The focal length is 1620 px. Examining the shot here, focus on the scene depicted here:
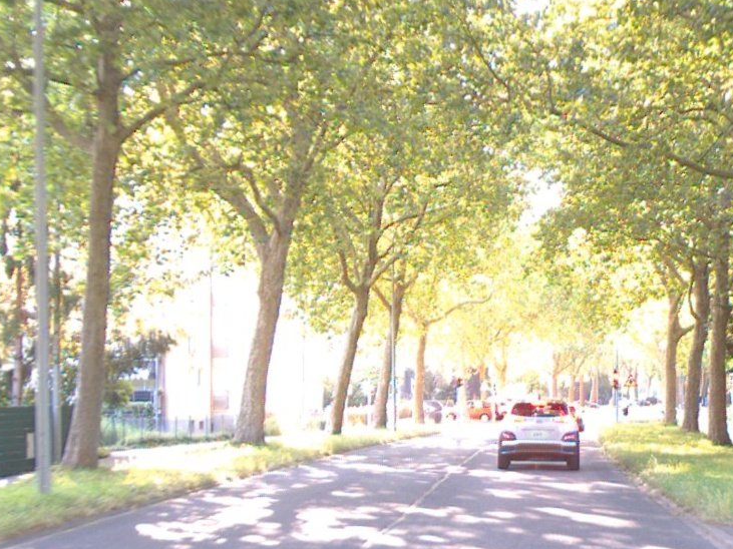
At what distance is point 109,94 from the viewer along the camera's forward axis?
1141 inches

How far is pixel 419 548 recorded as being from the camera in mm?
17506

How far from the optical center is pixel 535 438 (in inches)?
1370

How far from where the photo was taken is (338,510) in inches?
956

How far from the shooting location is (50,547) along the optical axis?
59.1 ft

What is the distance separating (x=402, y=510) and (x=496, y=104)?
1604cm

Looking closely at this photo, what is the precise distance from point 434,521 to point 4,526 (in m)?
5.86

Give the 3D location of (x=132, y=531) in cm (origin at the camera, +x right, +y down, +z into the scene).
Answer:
(-286, 303, 2017)

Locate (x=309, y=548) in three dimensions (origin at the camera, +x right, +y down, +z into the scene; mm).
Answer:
(-625, 2861, 17760)

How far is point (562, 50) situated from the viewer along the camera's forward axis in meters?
34.7

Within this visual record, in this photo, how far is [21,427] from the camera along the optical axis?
150 feet

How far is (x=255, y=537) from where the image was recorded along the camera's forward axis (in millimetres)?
19287

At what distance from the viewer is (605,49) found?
107ft

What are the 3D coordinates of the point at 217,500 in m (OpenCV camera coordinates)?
(-2.40, 3.48, 26.37)
